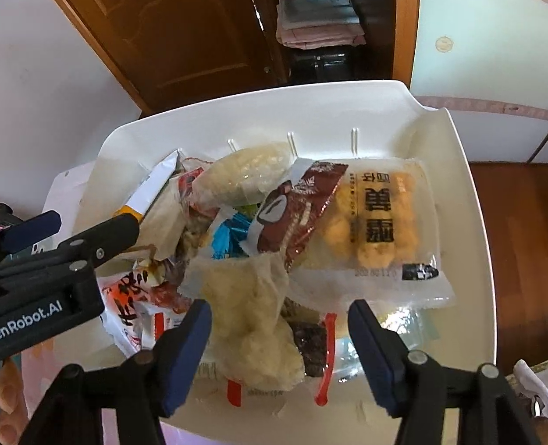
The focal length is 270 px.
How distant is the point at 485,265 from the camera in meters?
0.111

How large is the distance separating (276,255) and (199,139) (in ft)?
0.548

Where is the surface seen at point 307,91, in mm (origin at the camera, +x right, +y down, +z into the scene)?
(26, -104, 194)

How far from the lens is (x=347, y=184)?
0.169 metres

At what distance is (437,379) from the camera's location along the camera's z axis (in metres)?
0.057

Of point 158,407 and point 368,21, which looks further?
point 368,21

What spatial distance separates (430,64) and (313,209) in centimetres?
67.3

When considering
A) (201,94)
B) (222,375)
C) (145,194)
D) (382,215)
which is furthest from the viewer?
(201,94)

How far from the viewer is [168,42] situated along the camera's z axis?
3.284 feet

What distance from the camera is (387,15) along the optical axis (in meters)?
0.445

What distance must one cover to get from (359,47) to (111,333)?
960mm

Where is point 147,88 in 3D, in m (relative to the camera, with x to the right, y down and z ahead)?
(-0.719, -0.768, 1.266)

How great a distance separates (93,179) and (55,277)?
190 millimetres

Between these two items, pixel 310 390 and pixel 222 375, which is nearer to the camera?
pixel 310 390

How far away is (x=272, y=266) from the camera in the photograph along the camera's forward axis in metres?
0.143

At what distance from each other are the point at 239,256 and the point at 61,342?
7.13 inches

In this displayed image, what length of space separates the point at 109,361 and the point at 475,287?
311 millimetres

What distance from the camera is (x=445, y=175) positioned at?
6.48 inches

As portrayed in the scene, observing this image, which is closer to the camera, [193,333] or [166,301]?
[193,333]

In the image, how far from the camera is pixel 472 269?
125mm

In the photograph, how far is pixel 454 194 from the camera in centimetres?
15.2

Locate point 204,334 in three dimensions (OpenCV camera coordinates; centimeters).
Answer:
(-2.9, 4.6, 10.0)

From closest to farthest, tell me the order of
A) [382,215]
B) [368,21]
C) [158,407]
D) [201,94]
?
1. [158,407]
2. [382,215]
3. [368,21]
4. [201,94]
